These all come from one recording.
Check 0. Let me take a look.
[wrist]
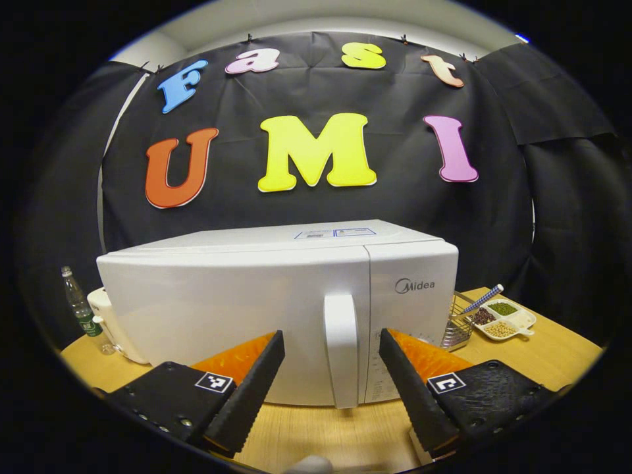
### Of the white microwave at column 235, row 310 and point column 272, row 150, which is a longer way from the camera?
It's point column 272, row 150.

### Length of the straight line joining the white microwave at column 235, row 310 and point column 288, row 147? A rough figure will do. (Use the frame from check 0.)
About 56 centimeters apart.

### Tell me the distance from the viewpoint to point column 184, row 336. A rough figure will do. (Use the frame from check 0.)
It's 16 centimeters away.

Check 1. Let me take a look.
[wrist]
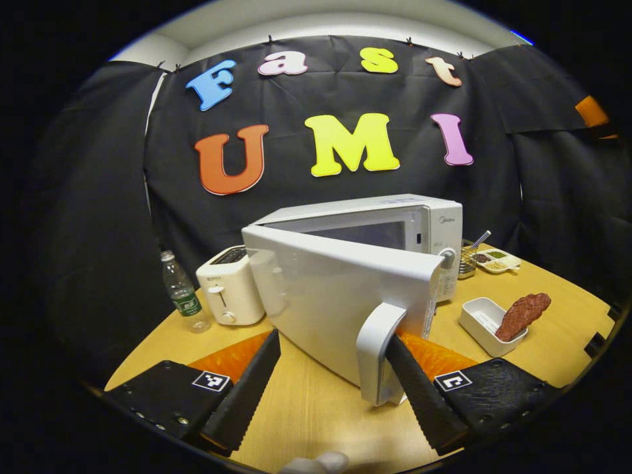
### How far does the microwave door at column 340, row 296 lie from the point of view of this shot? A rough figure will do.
17 centimeters.

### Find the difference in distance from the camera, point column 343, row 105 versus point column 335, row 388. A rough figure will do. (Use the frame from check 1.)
The gap is 46 centimeters.

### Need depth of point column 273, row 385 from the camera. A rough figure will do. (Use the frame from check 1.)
Roughly 24 centimeters from the viewpoint.

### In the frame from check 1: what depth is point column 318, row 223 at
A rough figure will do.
It's about 35 centimeters away.

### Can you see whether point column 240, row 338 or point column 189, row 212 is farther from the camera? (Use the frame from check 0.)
point column 189, row 212

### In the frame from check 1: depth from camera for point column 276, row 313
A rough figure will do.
Point column 276, row 313 sits about 33 centimeters away.

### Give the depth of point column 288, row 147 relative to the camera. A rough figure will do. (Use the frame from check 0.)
Maybe 57 centimeters.

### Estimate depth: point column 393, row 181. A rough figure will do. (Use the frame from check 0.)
57 centimeters or so.

